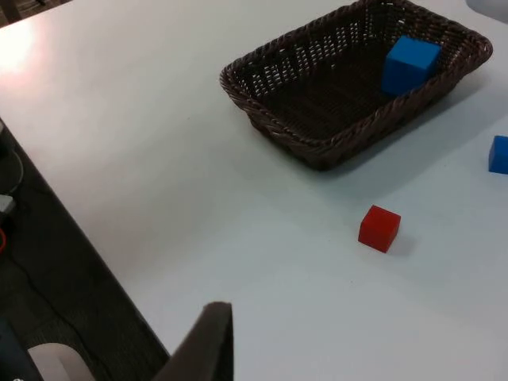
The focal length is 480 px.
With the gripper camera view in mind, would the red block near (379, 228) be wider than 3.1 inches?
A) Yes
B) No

B)

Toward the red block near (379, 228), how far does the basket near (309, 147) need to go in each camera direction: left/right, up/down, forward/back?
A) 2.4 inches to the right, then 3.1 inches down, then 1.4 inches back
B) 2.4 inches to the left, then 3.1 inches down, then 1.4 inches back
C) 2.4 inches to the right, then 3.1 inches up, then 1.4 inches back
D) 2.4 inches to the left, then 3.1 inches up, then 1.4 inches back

A)

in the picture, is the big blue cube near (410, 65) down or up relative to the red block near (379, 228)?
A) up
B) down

A)

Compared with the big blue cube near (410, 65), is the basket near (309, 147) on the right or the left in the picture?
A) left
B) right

A)

